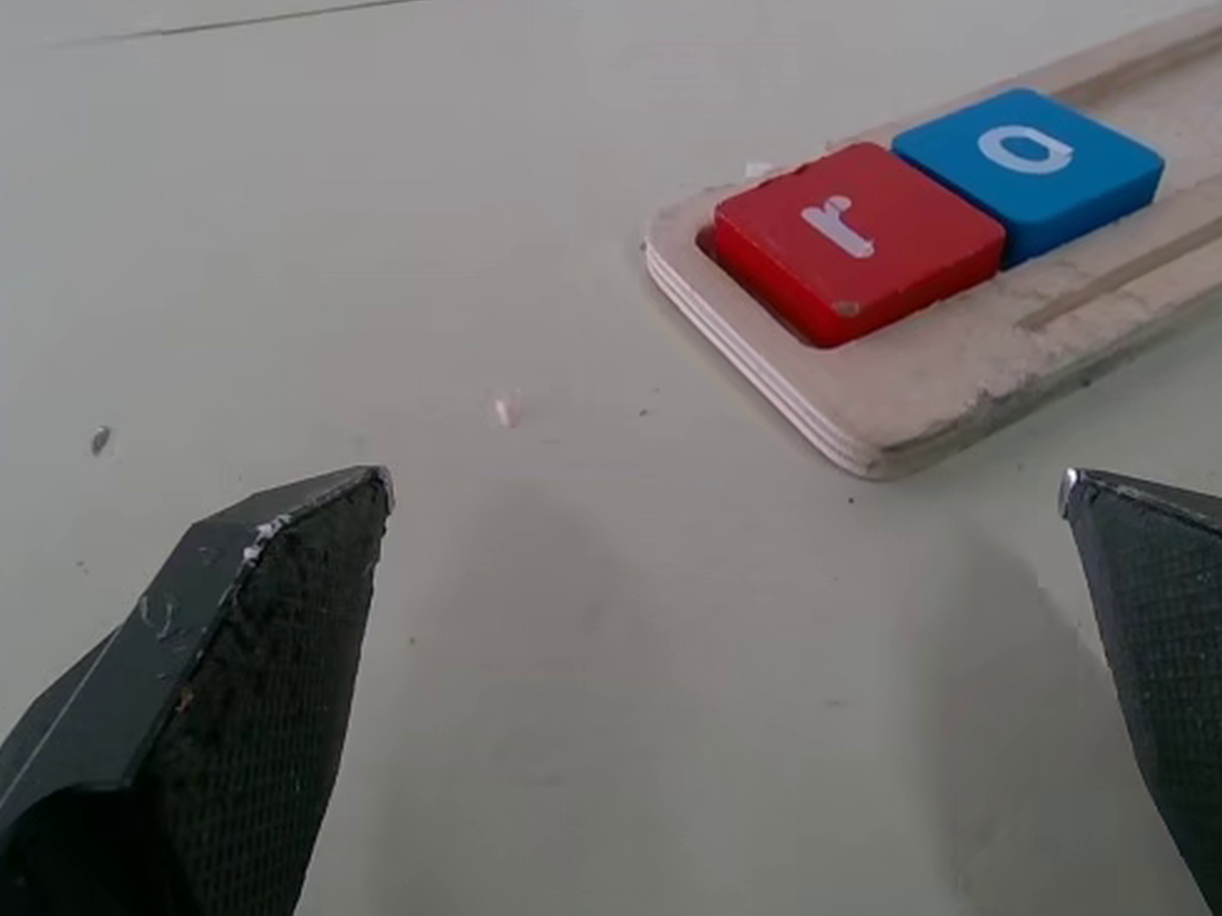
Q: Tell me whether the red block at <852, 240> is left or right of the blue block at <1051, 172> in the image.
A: left
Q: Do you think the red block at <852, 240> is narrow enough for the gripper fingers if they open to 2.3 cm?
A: no
